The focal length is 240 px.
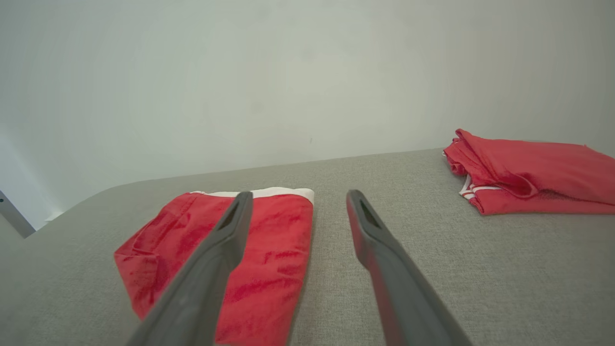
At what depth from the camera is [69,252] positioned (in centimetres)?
34.4

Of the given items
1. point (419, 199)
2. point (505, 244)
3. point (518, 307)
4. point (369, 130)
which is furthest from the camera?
point (369, 130)

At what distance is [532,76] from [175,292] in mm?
723

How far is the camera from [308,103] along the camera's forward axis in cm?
58.9

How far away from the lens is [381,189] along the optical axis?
13.02 inches

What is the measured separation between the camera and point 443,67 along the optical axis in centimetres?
50.6

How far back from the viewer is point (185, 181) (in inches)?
19.99

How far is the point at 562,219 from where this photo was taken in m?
0.230

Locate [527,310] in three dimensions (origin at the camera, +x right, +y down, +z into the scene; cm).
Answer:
(16.6, 9.1, 16.8)

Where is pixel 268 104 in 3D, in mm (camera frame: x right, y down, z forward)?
(-100, -223, 607)

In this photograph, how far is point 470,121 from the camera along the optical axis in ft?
1.796

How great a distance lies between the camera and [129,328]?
0.217 meters

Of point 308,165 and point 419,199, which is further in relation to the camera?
point 308,165

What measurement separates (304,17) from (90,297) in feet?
2.003

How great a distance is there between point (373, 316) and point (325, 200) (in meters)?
0.172

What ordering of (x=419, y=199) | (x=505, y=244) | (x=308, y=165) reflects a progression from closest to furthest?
1. (x=505, y=244)
2. (x=419, y=199)
3. (x=308, y=165)

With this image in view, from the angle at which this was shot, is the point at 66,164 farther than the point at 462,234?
Yes

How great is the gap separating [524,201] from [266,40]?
571 millimetres

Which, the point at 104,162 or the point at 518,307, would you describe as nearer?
the point at 518,307

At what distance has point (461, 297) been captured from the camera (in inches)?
7.32

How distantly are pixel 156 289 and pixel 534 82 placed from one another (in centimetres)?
75.4

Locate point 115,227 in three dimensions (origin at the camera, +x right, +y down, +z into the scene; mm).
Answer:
(-315, 61, 376)

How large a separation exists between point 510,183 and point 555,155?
0.099 metres
